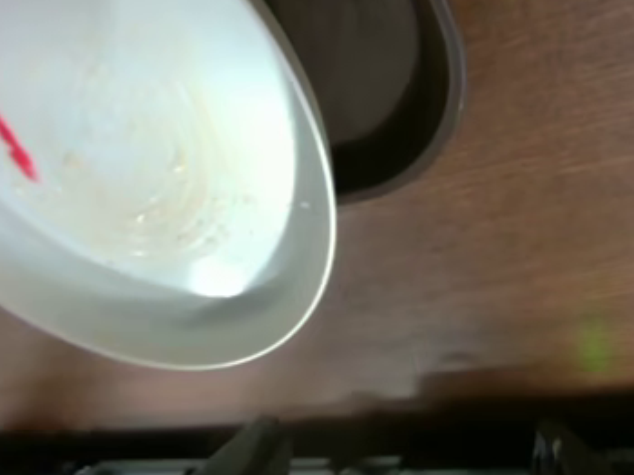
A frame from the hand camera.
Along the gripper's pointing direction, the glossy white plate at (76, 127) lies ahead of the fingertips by 5.0in.
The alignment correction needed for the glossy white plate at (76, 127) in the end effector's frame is 4.5in left and 0.8in up.
